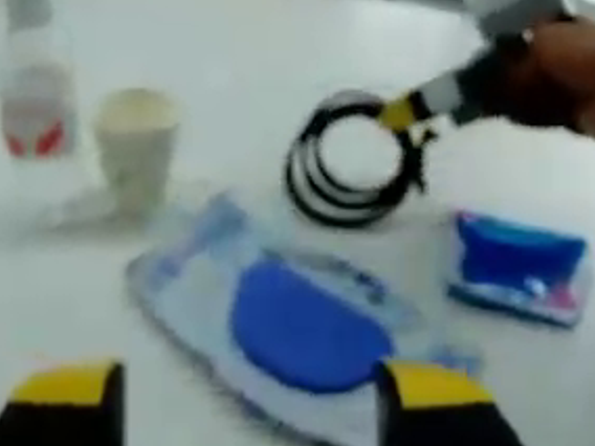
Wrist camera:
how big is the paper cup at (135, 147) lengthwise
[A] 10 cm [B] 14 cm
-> [A] 10 cm
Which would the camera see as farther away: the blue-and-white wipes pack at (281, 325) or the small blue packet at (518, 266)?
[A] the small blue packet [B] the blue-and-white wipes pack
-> [A] the small blue packet
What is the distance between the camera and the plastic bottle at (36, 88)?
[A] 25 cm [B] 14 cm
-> [A] 25 cm
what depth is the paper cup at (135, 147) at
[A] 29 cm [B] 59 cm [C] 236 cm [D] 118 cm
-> [A] 29 cm
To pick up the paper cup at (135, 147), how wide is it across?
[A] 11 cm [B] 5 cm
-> [B] 5 cm
